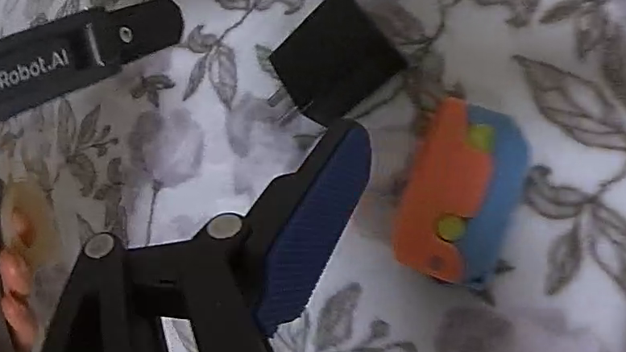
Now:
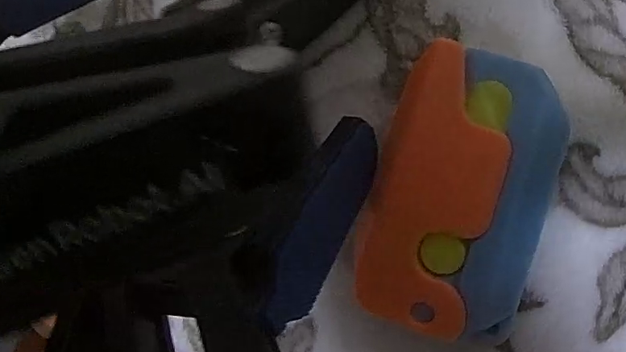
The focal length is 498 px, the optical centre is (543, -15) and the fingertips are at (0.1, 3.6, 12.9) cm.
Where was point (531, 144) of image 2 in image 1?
[507, 164]
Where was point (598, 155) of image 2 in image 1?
[550, 173]
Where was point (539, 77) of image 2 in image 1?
[513, 123]
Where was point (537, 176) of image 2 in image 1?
[510, 183]
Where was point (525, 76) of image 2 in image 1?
[504, 122]
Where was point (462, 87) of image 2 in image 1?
[464, 127]
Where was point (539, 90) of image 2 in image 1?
[513, 130]
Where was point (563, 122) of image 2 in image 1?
[528, 151]
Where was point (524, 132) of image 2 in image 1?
[503, 156]
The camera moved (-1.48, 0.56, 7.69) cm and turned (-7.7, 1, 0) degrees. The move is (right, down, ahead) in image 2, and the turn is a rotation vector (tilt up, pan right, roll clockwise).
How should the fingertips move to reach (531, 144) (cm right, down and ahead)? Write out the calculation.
Same point in image 1: (507, 164)
Lens distortion: too large to triangulate
Estimated depth ≈ 11.0 cm
Right of the camera ≈ -0.3 cm
Down from the camera ≈ 3.7 cm
Offset = (right, down, depth) - fingertips = (-0.3, 3.7, 11.0) - (0.1, 3.6, 12.9) = (-0.4, 0.1, -1.9) cm
Would closing now pinch that exact spot? yes
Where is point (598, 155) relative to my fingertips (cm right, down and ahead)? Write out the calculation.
Same point in image 1: (550, 173)
Lens distortion: small
With the camera's turn undone = (550, 173) rotated by (7.7, -1, 0) degrees = (541, 100)
Parallax in x = 541 - 598 = -57 px
Pixels from centre = 541 - 543 = -2 px
Depth = (focal length × move right - pixels from centre × move ahead) / parallax = (498 × (-1.48) - (-2) × 7.69) / (-57) = (-737.04 - (-15.38)) / (-57) = -721.66 / (-57) = 12.7 cm
Right of the camera ≈ 1.5 cm
Down from the camera ≈ 4.5 cm
Offset = (right, down, depth) - fingertips = (1.5, 4.5, 12.7) - (0.1, 3.6, 12.9) = (1.4, 0.9, -0.2) cm
Would closing now pinch that exact spot? yes
